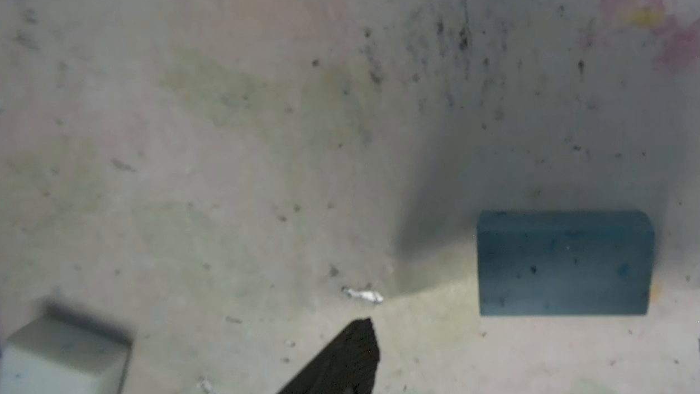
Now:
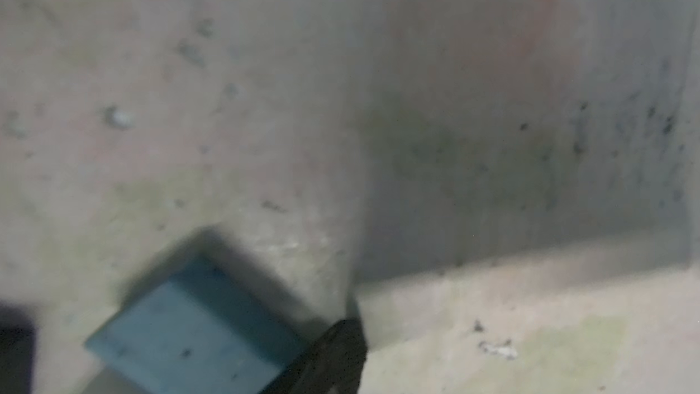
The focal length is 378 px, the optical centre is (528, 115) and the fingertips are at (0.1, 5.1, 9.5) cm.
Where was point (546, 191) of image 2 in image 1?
[357, 127]
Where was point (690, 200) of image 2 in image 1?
[515, 119]
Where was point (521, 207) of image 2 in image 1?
[338, 145]
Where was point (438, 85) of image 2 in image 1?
[226, 34]
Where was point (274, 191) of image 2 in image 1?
[121, 153]
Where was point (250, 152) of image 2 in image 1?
[93, 119]
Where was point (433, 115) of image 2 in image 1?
[230, 64]
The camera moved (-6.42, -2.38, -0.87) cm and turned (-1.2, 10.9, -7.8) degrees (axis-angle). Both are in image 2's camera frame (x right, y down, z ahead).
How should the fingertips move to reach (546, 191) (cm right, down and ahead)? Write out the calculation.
In image 1: (357, 127)
Lens distortion: small
Without the rotation = (357, 127) rotated by (1.2, -10.9, 7.8) degrees = (262, 89)
Disparity in x = 262 − 546 = -284 px
Pixels from centre = 262 − 528 = -266 px
Depth = (focal length × move right − pixels from centre × move ahead) / disparity = (378 × (-6.42) − (-266) × (-0.87)) / (-284) = (-2426.76 − 231.42) / (-284) = -2658.18 / (-284) = 9.4 cm
Right of the camera = (x − centre x) × depth / focal length = (546 − 528) × 9.4 / 378 = 0.4 cm
Down from the camera = (y − centre y) × depth / focal length = (191 − 115) × 9.4 / 378 = 1.9 cm
From the fingertips = (right, down, depth) − fingertips = (0.4, 1.9, 9.4) − (0.1, 5.1, 9.5) = (0.3, -3.2, -0.1) cm
Between the fingers? no
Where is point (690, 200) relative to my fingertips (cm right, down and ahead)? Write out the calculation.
In image 1: (515, 119)
Lens distortion: small
Without the rotation = (515, 119) rotated by (1.2, -10.9, 7.8) degrees = (442, 104)
Disparity in x = 442 − 690 = -248 px
Pixels from centre = 442 − 528 = -86 px
Depth = (focal length × move right − pixels from centre × move ahead) / disparity = (378 × (-6.42) − (-86) × (-0.87)) / (-248) = (-2426.76 − 74.82) / (-248) = -2501.58 / (-248) = 10.1 cm
Right of the camera ≈ 4.3 cm
Down from the camera ≈ 2.1 cm
From the fingertips = (right, down, depth) − fingertips = (4.3, 2.1, 10.1) − (0.1, 5.1, 9.5) = (4.2, -3.0, 0.6) cm
Between the fingers? no
